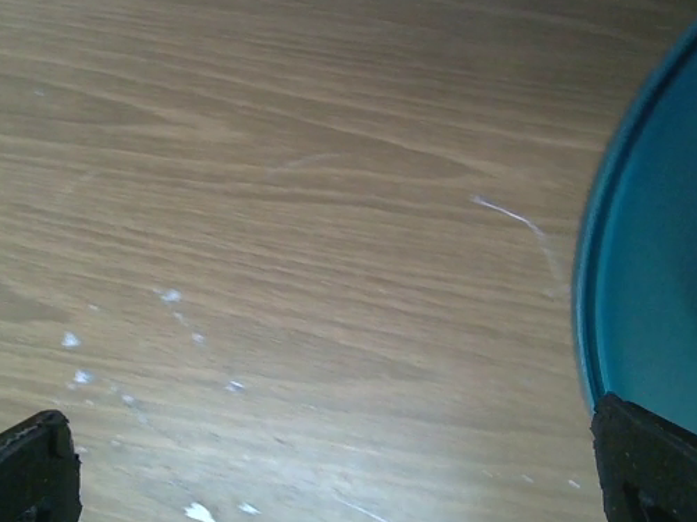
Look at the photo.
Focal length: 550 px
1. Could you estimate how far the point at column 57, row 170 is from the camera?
Approximately 19.5 centimetres.
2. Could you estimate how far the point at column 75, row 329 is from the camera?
Approximately 20.3 centimetres.
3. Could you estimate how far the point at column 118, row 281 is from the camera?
Approximately 19.8 centimetres.
